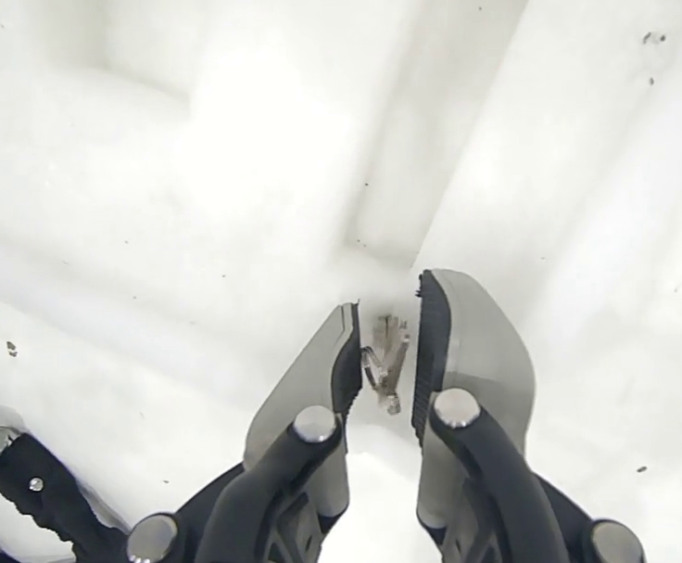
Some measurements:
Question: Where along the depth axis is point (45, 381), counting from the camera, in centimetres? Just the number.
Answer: 24.8

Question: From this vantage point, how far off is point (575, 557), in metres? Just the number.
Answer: 0.064

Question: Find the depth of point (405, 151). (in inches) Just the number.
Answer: 4.8

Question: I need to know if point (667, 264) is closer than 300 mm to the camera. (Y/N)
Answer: Y.

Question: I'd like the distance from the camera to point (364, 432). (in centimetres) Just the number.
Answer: 20.0

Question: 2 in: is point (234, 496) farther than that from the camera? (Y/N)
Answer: Y.

